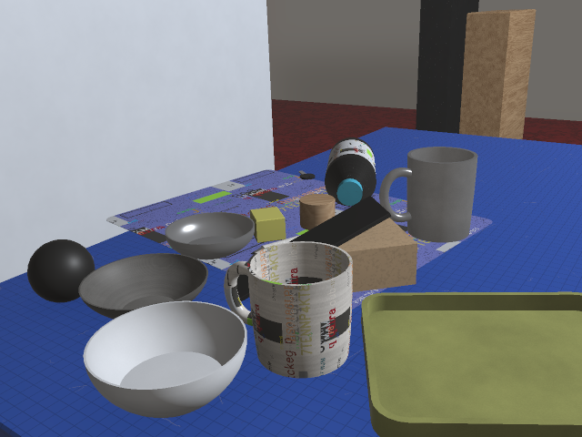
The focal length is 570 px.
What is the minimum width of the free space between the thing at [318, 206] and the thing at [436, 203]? 6.0 cm.
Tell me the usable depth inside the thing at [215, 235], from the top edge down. 2.3 cm.
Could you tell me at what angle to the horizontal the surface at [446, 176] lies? 89 deg.
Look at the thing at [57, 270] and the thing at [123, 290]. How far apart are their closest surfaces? 0.4 cm.
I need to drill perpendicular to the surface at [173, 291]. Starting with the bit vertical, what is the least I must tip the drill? 33 deg.
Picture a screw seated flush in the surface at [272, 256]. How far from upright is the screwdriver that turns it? 90 deg.
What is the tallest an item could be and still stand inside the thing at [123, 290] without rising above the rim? 2.9 cm.
